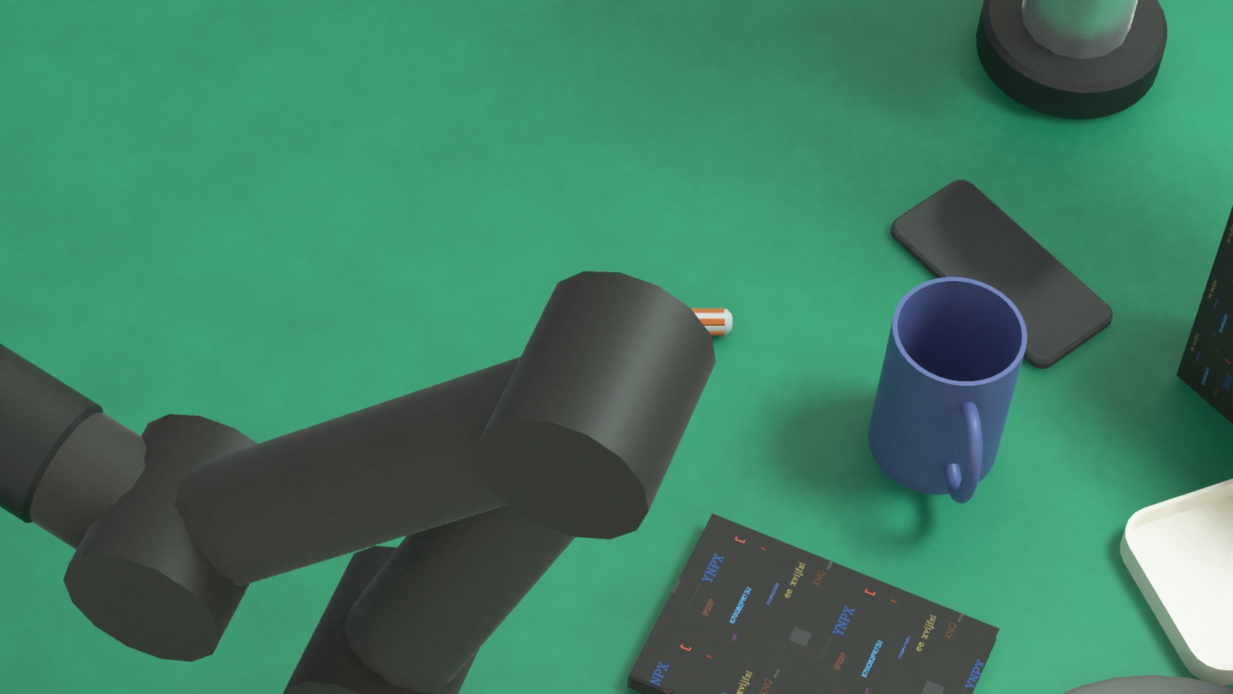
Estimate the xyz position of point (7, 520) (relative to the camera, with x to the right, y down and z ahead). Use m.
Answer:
(-0.361, 0.103, 2.140)

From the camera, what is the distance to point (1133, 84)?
2.370 metres

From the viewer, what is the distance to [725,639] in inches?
83.13

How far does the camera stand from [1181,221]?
7.680 ft

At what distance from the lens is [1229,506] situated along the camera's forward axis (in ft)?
7.235

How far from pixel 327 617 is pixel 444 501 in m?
0.238

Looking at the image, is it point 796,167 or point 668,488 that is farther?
point 796,167

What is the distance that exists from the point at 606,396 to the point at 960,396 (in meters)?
0.507

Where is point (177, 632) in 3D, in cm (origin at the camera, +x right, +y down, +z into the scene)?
(-22.2, 14.5, 182.5)

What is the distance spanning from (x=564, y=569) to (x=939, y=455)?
235mm

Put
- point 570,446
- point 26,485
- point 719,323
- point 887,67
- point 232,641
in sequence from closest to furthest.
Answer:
1. point 570,446
2. point 26,485
3. point 232,641
4. point 719,323
5. point 887,67

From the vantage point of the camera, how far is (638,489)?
165.8 cm

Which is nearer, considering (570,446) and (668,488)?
(570,446)

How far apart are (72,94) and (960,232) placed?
1.905 feet

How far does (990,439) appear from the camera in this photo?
7.121ft

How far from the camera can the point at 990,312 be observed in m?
2.165

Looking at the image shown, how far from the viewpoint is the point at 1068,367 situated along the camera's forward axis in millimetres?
2264

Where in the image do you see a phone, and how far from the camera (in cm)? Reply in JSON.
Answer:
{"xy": [1006, 263], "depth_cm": 229.9}
